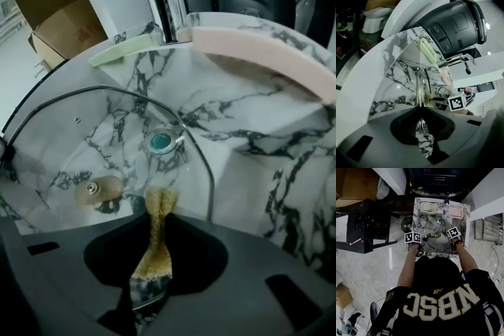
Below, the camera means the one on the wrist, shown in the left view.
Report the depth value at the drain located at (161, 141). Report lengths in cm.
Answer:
18.6 cm
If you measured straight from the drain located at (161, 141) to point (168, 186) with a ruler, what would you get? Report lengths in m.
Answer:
0.084 m
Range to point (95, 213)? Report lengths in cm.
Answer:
14.6 cm
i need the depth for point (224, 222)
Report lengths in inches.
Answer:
4.8 in
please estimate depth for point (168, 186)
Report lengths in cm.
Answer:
15.1 cm
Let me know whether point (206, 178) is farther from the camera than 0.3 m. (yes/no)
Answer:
no
